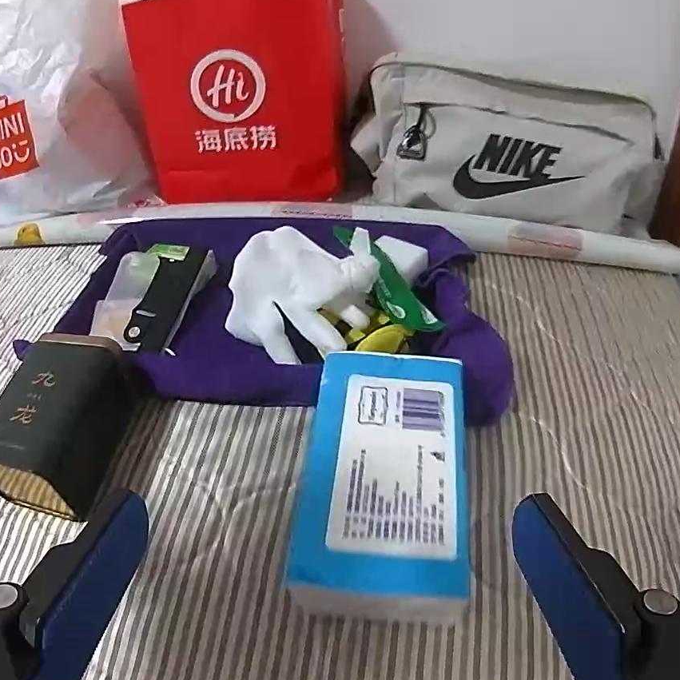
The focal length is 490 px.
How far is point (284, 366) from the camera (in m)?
0.34
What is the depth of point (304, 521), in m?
0.24
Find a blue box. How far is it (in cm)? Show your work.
Location: (381, 511)
Endpoints: (300, 480), (466, 492)
Apparent size = sqrt((466 - 300)**2 + (492 - 480)**2) = 166 px
Physical size ~ 8.7 cm
Distance from the camera = focal length * physical size / apparent size = 490 * 8.7 / 166 = 25.7 cm
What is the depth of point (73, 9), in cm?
39.0
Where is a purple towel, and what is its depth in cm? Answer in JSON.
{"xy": [212, 367], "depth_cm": 34.2}
